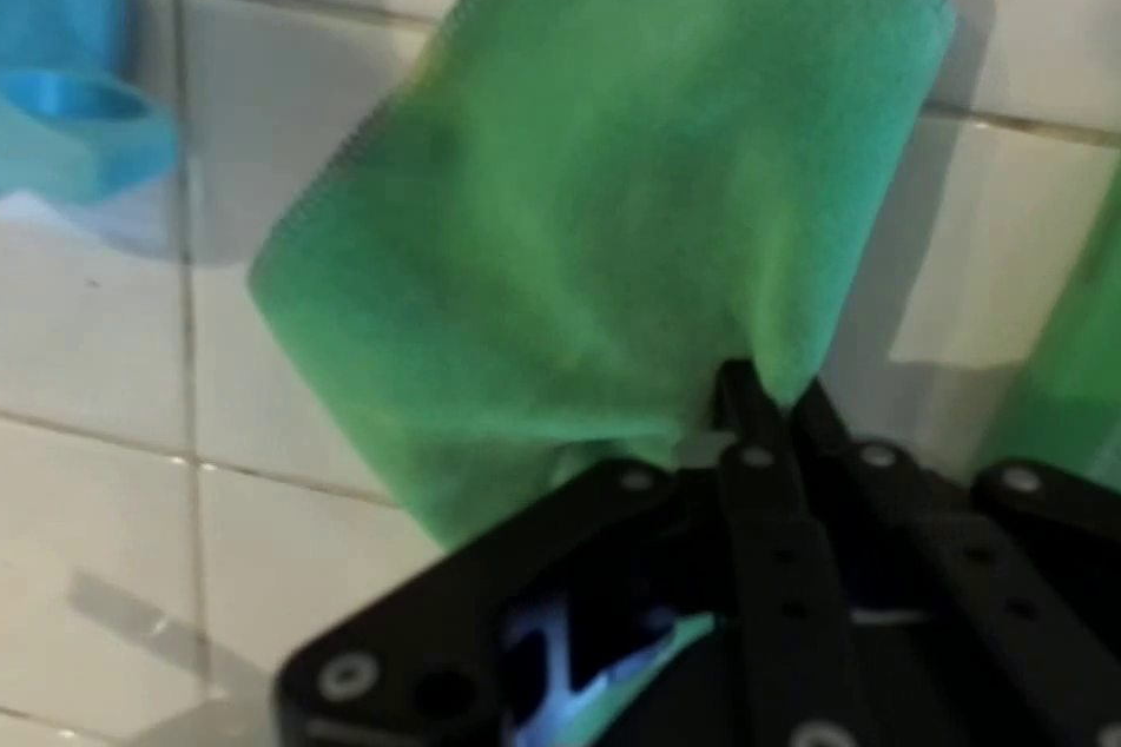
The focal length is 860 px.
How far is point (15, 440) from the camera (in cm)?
22.5
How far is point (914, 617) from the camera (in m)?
0.097
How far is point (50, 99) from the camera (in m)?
0.132
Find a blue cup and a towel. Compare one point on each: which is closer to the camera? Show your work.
Blue cup: pixel (1, 114), depth: about 11.9 cm
Towel: pixel (578, 226), depth: about 16.3 cm
Compare the depths: 11.9 < 16.3
Answer: blue cup
